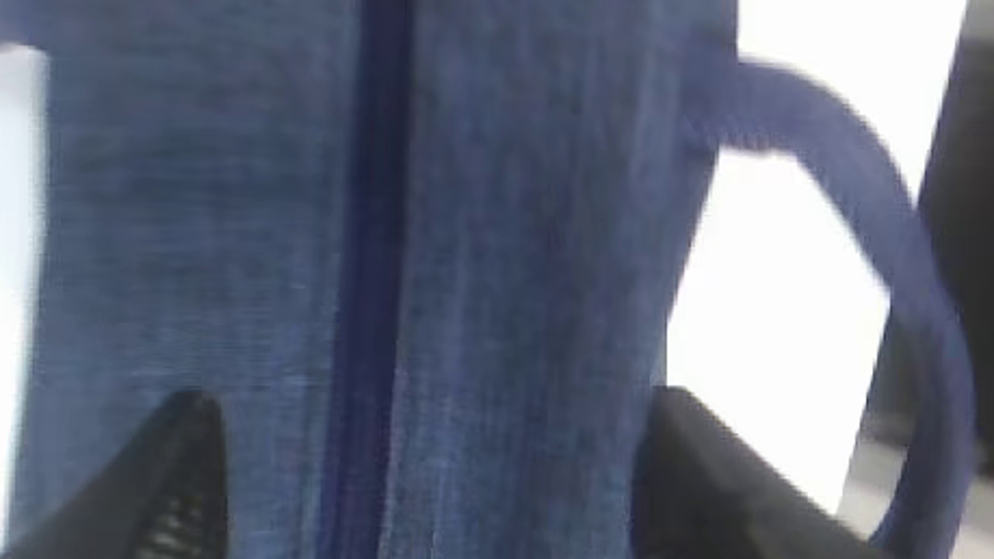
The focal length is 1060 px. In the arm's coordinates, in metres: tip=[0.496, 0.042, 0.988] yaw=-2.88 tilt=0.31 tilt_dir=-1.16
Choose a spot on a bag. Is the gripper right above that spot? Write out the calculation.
Bag: at (564, 135)
Going straight down, the gripper lands at: (443, 371)
Offset right in the image ≈ 0.019 m
Offset up in the image ≈ 0.040 m
Image right, in the arm's axes = (cos(yaw), sin(yaw)) = (cos(-2.88), sin(-2.88)) = (-0.966, -0.259)
Image up, in the arm's axes = (-sin(yaw), cos(yaw)) = (0.259, -0.966)
Move = offset right × image right + offset up × image up = 0.019 × (-0.966, -0.259) + 0.040 × (0.259, -0.966) = (-0.008, -0.044) m
New position = tip + move = (0.496, 0.042) + (-0.008, -0.044) = (0.488, -0.002) m
Distance to move = √((-0.008)² + (-0.044)²) = 0.045 m
Lined up (within 0.02 m)? 0.045 ≥ 0.02, so no
